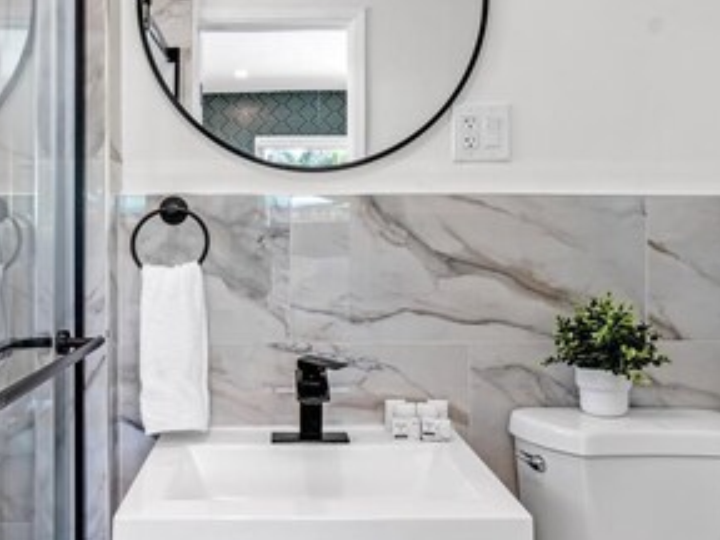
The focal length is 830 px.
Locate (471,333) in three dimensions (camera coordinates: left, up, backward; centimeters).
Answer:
(-22, -13, -172)

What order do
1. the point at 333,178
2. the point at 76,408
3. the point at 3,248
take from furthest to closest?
the point at 333,178 → the point at 76,408 → the point at 3,248

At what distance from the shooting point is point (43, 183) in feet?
4.14

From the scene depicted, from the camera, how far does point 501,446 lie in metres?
1.72

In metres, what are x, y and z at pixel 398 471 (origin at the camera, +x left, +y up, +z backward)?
(-0.07, -0.38, -1.58)

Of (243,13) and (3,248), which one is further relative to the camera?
(243,13)

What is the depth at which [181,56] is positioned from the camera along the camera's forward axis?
164 centimetres

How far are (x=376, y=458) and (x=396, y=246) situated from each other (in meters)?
0.43

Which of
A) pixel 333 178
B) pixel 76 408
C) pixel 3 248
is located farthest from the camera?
pixel 333 178

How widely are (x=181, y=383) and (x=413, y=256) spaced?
0.53 metres

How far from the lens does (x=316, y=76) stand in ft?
5.50

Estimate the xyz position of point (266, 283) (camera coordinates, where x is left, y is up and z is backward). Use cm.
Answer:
(20, -3, -169)

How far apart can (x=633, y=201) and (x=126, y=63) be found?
1.08 meters

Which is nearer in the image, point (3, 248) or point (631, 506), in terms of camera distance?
point (3, 248)

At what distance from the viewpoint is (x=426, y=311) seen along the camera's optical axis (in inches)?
67.6

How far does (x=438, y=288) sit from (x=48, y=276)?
2.59 ft

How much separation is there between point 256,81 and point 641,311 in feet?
3.01

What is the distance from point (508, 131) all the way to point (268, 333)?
647mm

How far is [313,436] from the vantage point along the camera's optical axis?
1.61 meters

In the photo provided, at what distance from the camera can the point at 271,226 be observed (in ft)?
5.53

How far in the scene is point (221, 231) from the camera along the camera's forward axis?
1.68 meters

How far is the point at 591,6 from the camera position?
5.69 feet
